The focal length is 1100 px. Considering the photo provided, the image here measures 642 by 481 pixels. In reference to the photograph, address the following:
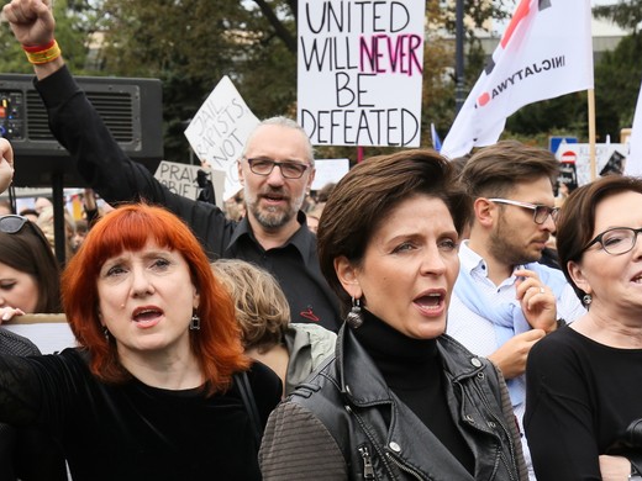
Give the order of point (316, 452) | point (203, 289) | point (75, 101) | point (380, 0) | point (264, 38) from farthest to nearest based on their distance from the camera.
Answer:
point (264, 38) → point (380, 0) → point (75, 101) → point (203, 289) → point (316, 452)

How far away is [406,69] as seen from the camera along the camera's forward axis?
6802 mm

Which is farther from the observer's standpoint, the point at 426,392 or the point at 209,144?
the point at 209,144

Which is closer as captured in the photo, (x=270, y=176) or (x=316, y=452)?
(x=316, y=452)

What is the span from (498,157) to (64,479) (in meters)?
2.13

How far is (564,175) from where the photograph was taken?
12.9m

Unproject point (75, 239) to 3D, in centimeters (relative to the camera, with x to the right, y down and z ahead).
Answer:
(-203, -1, 907)

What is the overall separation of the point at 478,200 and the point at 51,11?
174cm

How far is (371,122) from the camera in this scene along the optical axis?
266 inches

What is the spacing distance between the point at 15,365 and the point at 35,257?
1220 millimetres

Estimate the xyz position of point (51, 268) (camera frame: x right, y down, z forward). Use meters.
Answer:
(-0.98, 0.10, 3.97)

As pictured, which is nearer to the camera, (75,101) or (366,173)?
(366,173)

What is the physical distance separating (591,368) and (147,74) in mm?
25944

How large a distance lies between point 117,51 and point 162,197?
23576 millimetres

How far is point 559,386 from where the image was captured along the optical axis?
2993mm

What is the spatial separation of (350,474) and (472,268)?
6.27 ft

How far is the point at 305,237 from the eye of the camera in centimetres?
468

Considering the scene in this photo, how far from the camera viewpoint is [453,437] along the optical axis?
8.19 feet

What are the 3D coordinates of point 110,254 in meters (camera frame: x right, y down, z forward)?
(-0.58, 0.04, 3.01)

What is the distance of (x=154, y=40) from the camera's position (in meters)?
26.8

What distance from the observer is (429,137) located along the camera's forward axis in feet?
90.4

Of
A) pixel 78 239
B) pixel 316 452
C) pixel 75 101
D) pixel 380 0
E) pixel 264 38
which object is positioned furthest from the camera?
pixel 264 38

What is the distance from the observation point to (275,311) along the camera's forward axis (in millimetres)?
3670
